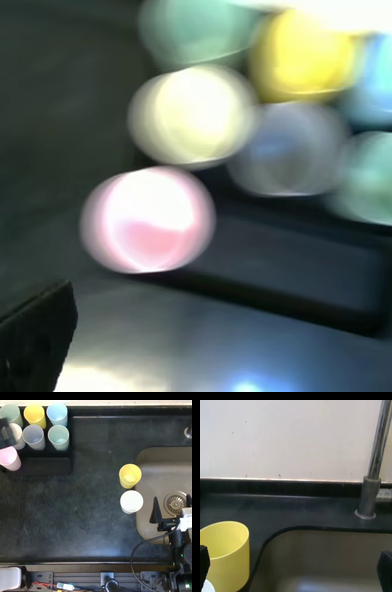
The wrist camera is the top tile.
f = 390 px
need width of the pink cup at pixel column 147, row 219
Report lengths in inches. Roughly 2.9 in
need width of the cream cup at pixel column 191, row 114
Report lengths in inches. Roughly 3.0 in
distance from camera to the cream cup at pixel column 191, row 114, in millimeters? Roughly 296 mm
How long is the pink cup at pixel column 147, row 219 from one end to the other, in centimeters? Roughly 12.1 cm
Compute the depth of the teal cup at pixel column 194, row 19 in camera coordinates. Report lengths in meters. Roughly 0.304 m
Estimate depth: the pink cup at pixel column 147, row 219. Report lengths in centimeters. Roughly 29.9 cm
